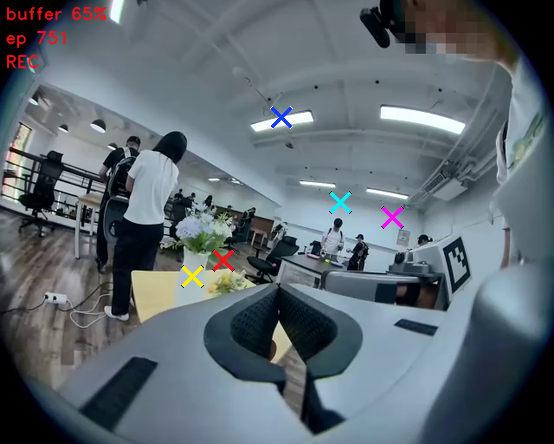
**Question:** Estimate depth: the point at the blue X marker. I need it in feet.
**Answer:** 6.7 feet

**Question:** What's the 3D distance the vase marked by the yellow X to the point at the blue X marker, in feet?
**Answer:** 8.8 feet

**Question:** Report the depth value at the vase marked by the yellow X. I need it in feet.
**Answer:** 1.2 feet

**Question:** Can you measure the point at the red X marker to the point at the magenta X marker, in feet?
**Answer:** 22.6 feet

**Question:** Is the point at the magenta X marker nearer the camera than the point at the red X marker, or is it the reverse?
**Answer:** the point at the red X marker

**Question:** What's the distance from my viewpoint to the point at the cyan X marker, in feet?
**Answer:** 18.9 feet

